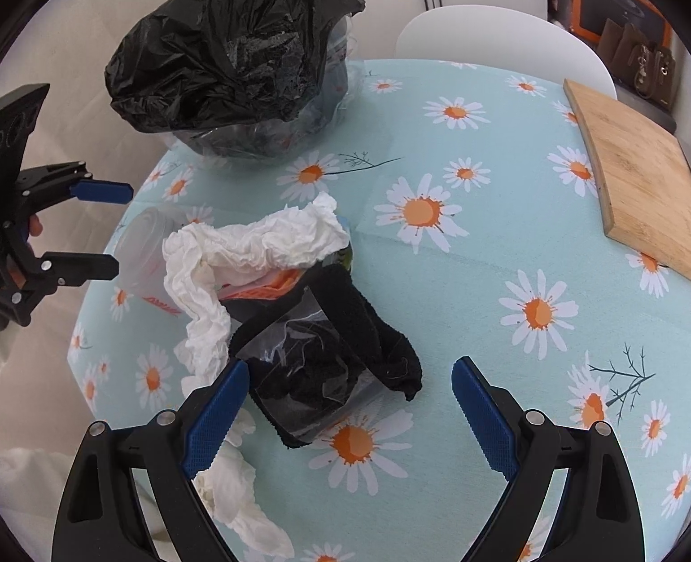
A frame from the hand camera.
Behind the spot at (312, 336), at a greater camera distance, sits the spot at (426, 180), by 8.6 cm.
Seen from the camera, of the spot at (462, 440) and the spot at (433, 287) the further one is the spot at (433, 287).
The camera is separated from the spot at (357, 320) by 10.8 cm.
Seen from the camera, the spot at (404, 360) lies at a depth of 11.6 cm.
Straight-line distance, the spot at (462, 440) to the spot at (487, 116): 27.2 cm.
